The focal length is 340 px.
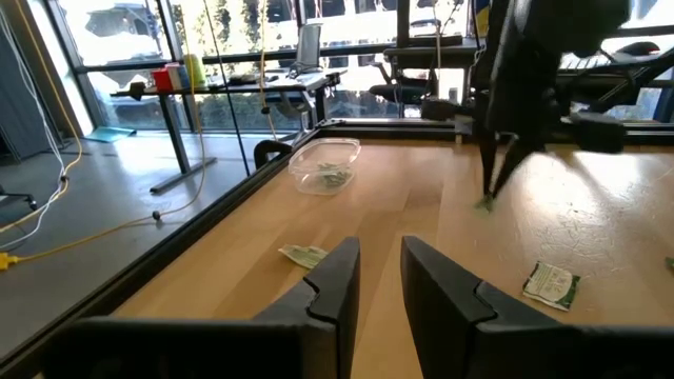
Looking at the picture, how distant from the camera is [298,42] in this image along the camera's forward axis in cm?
278.0

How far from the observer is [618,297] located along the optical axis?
0.966ft

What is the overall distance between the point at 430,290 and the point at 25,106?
170.22 inches

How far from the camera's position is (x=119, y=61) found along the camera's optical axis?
360.4 cm

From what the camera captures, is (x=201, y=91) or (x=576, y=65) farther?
(x=201, y=91)

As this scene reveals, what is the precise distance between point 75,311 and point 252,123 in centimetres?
327.9

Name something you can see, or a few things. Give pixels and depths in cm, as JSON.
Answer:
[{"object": "sachet", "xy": [305, 254], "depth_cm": 38.8}]

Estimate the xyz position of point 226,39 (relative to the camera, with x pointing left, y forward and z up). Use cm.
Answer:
(105.8, 317.0, 143.7)

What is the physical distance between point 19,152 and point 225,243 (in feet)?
12.83

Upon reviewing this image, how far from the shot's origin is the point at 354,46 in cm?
293.9

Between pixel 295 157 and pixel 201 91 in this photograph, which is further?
pixel 201 91

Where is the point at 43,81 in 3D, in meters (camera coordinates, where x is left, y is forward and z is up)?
(3.005, 3.417, 1.129)

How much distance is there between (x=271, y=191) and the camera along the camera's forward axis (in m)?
0.56

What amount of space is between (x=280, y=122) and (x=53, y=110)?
8.120 ft

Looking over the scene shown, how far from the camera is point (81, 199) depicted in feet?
8.33

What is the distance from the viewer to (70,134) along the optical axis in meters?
3.73

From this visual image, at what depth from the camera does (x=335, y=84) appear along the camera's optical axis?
8.238ft

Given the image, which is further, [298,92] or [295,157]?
[298,92]
